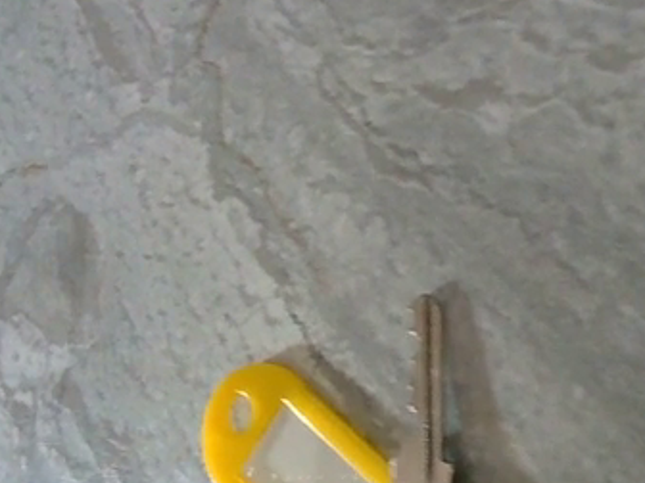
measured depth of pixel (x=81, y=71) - 15.9 centimetres
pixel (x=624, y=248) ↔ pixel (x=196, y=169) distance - 7.6 centimetres
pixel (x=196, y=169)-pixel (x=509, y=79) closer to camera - pixel (x=509, y=79)
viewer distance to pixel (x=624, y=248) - 8.4 centimetres
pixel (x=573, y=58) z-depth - 9.0 centimetres
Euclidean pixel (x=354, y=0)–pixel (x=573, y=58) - 3.7 centimetres
